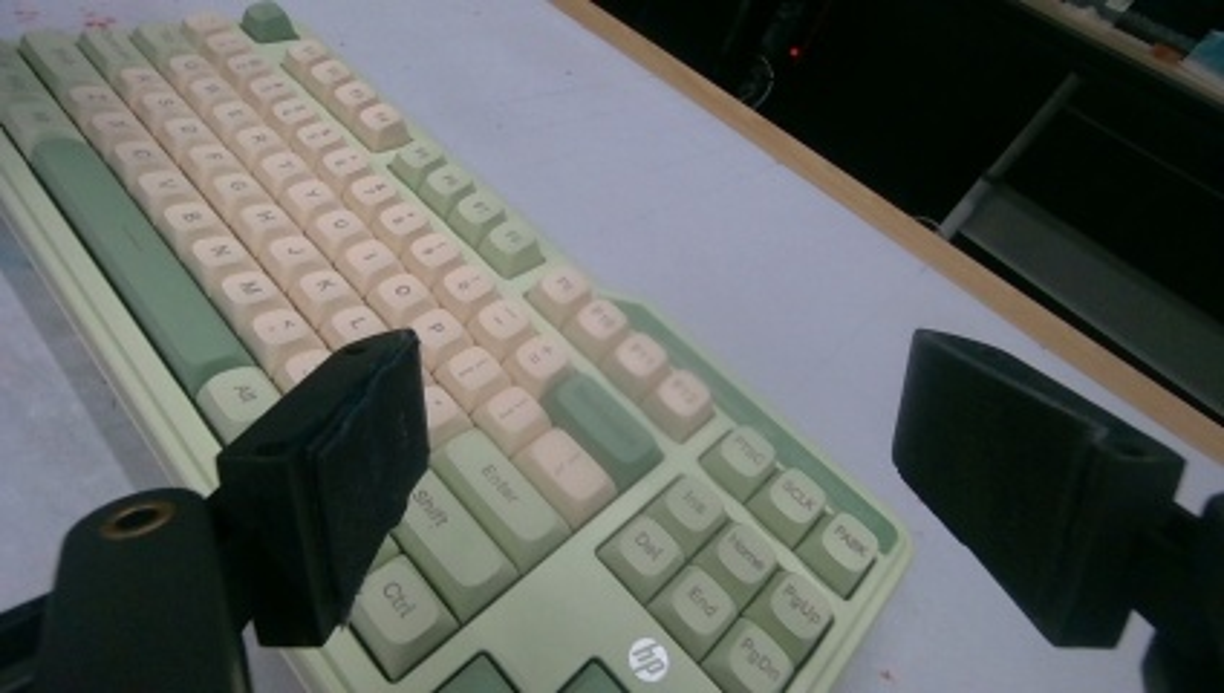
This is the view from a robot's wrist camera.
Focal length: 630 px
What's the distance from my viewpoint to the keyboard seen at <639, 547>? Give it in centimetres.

Approximately 16.7 centimetres.

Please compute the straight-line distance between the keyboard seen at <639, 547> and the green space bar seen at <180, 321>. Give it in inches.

Approximately 5.6 inches.

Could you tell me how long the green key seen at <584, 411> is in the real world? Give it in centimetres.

Approximately 3.6 centimetres.

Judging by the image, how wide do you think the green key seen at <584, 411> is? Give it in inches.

Approximately 0.7 inches.

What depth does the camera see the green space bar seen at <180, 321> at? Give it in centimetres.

Approximately 17.6 centimetres.

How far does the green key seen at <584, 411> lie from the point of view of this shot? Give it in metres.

Approximately 0.189 metres.

